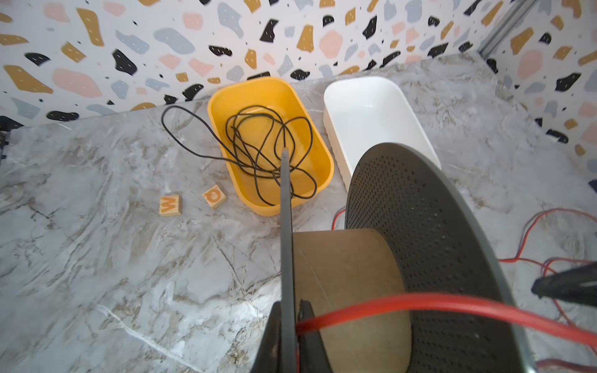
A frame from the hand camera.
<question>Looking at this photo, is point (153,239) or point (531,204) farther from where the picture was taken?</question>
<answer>point (531,204)</answer>
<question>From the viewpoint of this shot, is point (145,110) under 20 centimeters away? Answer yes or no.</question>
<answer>No.</answer>
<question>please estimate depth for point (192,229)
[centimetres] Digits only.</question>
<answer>35.3</answer>
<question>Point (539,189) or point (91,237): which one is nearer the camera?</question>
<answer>point (91,237)</answer>
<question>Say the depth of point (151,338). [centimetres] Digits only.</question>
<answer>29.4</answer>
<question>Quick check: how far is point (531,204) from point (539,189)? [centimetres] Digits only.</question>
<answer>4.6</answer>
